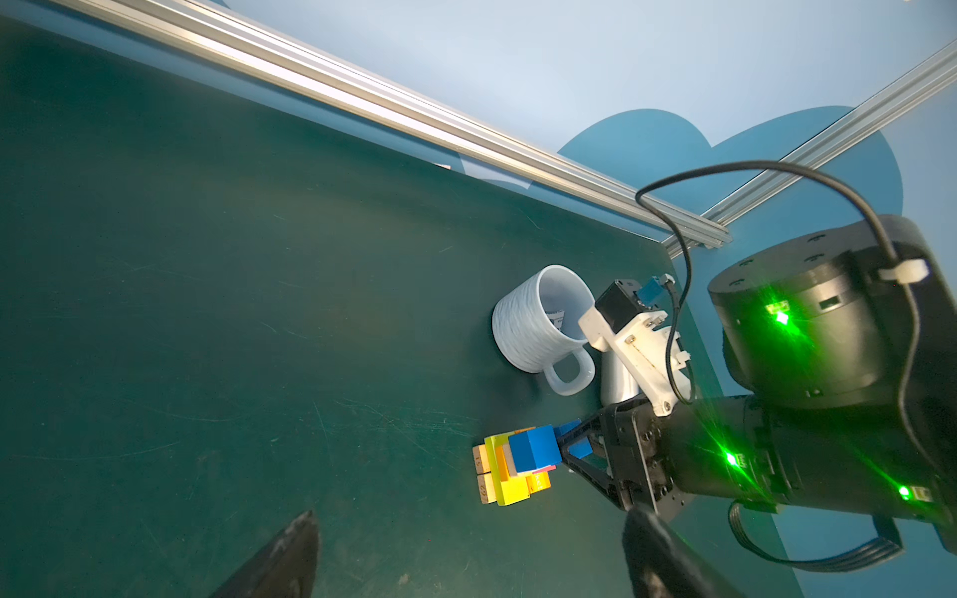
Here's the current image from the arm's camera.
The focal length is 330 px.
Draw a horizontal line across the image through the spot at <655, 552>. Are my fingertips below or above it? above
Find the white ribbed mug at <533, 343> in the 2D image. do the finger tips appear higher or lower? lower
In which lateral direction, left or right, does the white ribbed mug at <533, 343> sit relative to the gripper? right
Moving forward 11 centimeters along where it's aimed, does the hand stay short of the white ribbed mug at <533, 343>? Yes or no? yes
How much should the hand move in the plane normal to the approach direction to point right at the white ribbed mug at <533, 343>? right: 7.2 centimeters / down: 9.1 centimeters
